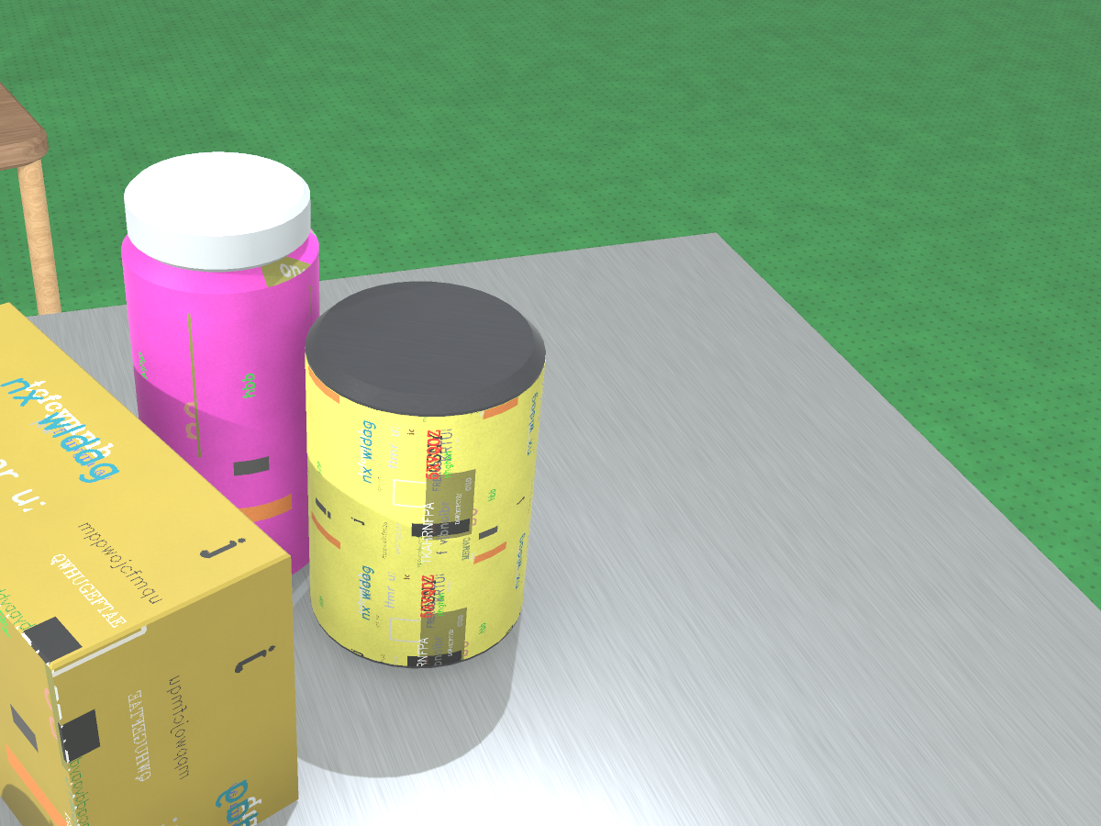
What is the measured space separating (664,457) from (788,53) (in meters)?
3.04

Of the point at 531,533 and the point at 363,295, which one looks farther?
the point at 531,533

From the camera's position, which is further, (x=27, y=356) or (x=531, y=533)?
(x=531, y=533)

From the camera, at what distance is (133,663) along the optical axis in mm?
342

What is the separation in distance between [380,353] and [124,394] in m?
0.20

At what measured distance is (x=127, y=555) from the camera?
357 mm

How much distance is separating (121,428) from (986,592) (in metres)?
0.32

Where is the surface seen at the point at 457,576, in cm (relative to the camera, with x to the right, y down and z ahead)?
(-2.9, 5.2, 44.1)

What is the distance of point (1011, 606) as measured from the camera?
517 mm

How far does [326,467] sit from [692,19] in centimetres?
334.3

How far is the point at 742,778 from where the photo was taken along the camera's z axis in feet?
1.44

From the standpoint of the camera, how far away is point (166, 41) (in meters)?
3.17

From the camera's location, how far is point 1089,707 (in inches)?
18.78

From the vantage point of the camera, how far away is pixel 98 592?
34.5 cm

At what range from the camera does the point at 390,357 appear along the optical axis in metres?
0.42

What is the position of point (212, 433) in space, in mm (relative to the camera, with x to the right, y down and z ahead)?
(-107, 7, 444)

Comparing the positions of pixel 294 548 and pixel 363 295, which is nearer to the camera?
pixel 363 295
